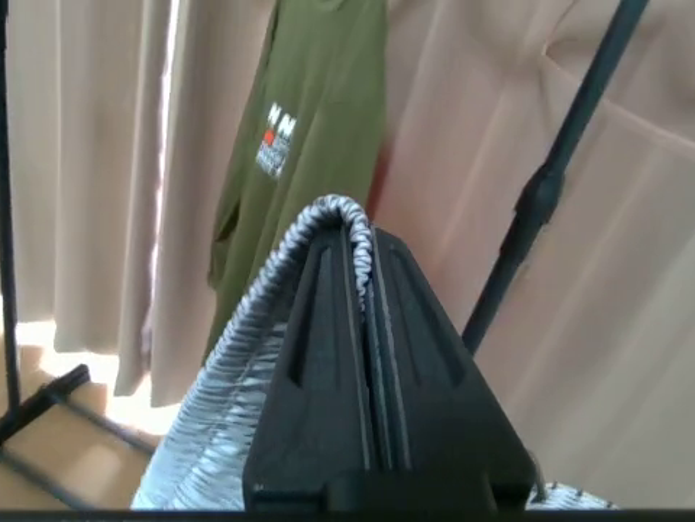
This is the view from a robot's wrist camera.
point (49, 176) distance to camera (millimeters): 935
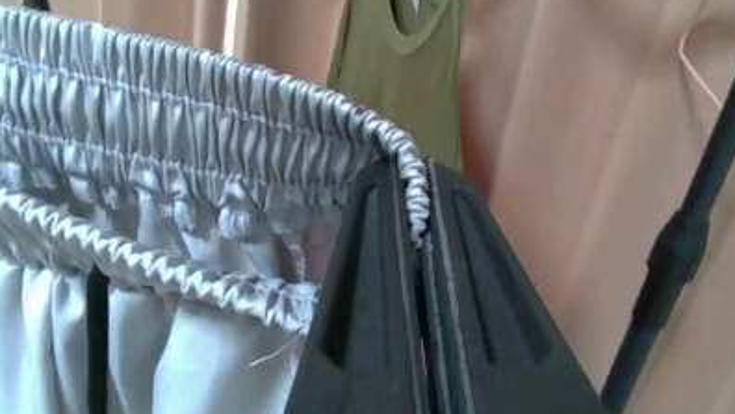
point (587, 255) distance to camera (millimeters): 667
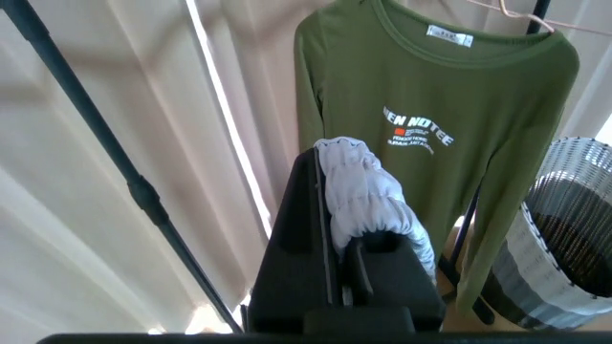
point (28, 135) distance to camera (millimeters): 538
